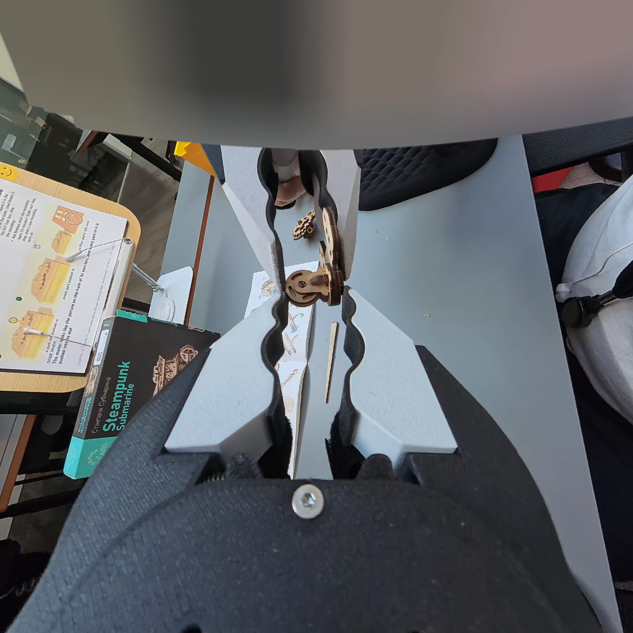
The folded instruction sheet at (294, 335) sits 0.384 m from the camera.
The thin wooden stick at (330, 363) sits 0.345 m from the camera.
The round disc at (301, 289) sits 0.142 m from the camera.
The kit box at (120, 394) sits 0.340 m from the camera.
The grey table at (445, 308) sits 0.286 m from the camera.
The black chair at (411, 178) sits 0.328 m from the camera.
